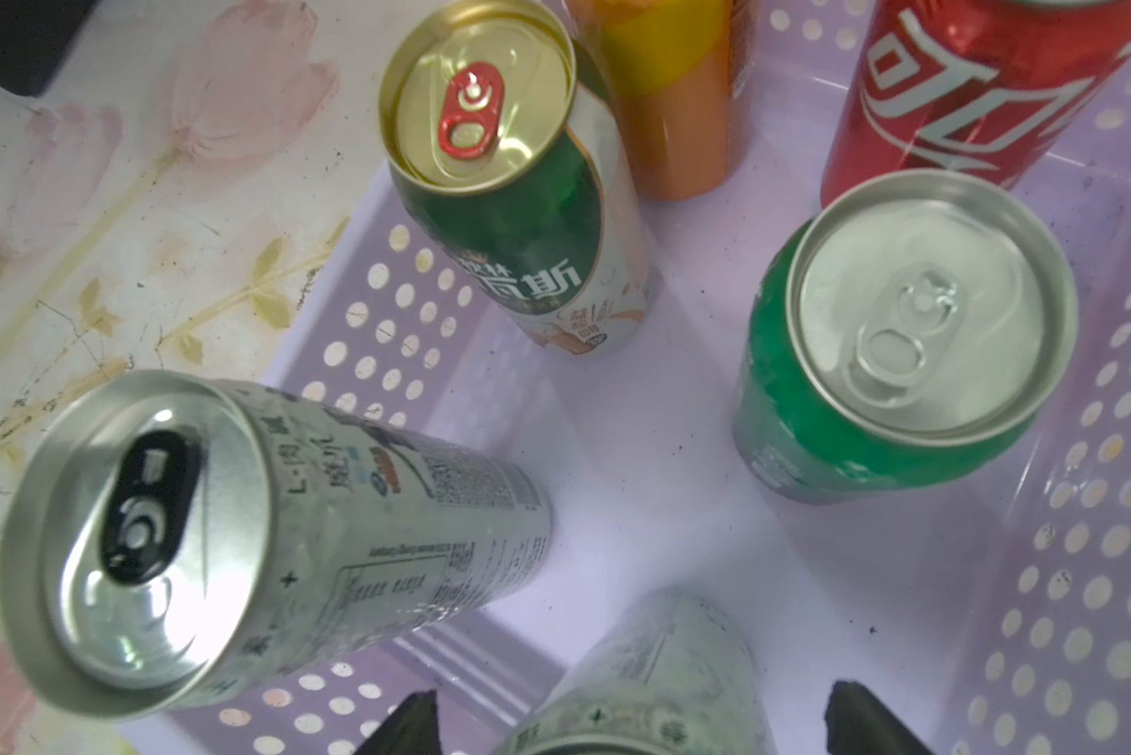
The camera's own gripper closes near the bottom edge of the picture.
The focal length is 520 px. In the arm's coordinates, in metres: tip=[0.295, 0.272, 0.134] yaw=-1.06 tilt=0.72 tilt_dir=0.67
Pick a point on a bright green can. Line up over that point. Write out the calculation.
Bright green can: at (897, 353)
Spot straight below the gripper: (634, 716)
Error right in the image ≈ 0.053 m
Error up in the image ≈ 0.064 m
Image right, in the arm's axes = (cos(yaw), sin(yaw)) = (cos(-1.06), sin(-1.06)) = (0.489, -0.872)
Image up, in the arm's axes = (-sin(yaw), cos(yaw)) = (0.872, 0.489)
Move = error right * image right + error up * image up = 0.053 * (0.489, -0.872) + 0.064 * (0.872, 0.489) = (0.082, -0.015) m
Target = tip + move = (0.295, 0.272) + (0.082, -0.015) = (0.377, 0.257) m
Distance to move = sqrt(0.082^2 + (-0.015)^2) = 0.083 m
Lined up before the move (within 0.02 m)? 0.083 >= 0.02, so no
